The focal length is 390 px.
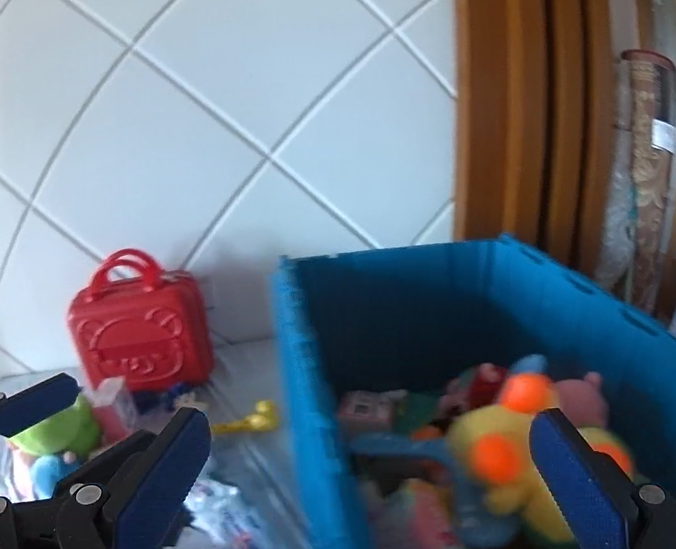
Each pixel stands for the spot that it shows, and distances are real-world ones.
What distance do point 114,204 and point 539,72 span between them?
1006 millimetres

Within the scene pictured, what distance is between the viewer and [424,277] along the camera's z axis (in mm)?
640

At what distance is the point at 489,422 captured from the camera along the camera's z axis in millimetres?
266

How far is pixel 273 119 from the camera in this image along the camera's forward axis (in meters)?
0.786

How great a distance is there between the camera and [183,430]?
0.302 ft

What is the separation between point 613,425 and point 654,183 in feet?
3.202

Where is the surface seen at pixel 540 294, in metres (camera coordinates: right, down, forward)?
(0.307, 0.027, 0.533)

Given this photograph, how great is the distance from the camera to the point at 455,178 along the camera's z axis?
0.866m

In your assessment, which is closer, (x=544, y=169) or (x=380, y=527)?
(x=380, y=527)

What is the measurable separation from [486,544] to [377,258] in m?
0.458

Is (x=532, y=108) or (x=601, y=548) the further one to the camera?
(x=532, y=108)

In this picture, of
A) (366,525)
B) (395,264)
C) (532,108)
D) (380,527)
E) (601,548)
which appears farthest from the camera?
(532,108)

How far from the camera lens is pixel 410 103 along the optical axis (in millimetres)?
842

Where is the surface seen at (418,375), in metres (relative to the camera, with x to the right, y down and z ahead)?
(0.144, 0.183, 0.676)

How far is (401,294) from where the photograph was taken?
0.637m

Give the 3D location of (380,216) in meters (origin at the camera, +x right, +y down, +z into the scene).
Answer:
(0.100, -0.140, 0.926)

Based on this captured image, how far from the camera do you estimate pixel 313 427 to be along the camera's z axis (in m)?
0.257

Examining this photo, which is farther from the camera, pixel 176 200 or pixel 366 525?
pixel 176 200

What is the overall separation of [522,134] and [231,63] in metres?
0.663

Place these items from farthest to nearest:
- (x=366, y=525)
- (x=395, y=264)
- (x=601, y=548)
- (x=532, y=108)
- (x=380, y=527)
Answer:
(x=532, y=108) > (x=395, y=264) > (x=380, y=527) > (x=366, y=525) > (x=601, y=548)

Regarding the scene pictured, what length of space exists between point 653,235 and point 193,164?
1.351m

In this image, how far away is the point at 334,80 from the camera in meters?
0.786

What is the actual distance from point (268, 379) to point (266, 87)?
0.615m
